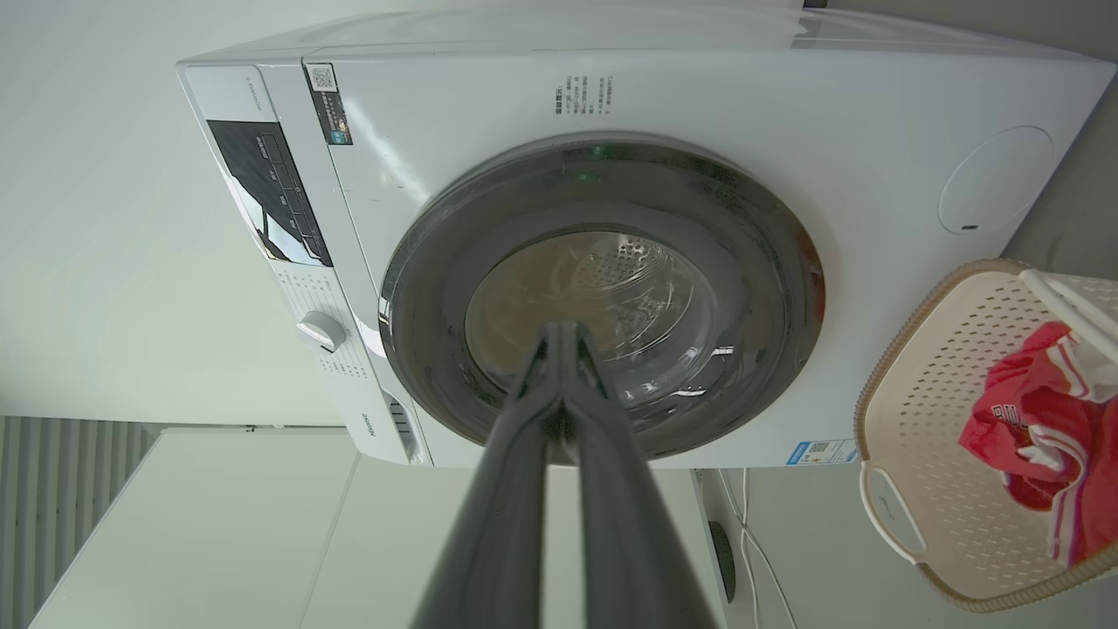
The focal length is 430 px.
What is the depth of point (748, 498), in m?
1.219
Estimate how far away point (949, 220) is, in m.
0.428
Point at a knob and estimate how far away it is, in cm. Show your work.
Pixel: (324, 333)
Opposite edges: (304, 317), (339, 345)
Span in the image = sqrt((339 - 304)^2 + (345 - 317)^2) = 45 px
Actual span: about 5.3 cm
Distance = focal length * actual span / span in the image = 430 * 5.3 / 45 = 50.6 cm
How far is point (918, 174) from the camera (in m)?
0.398
